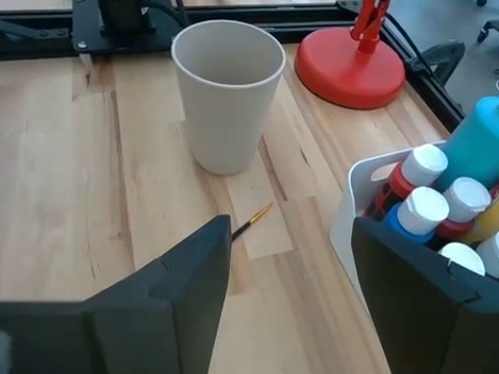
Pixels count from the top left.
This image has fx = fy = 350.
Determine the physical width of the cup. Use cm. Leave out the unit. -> 7.7
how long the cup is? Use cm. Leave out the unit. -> 12.7
